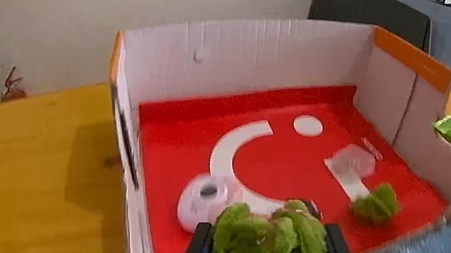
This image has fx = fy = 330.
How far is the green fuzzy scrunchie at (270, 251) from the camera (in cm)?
11.3
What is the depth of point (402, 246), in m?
0.247
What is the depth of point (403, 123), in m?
0.334
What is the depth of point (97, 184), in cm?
27.3
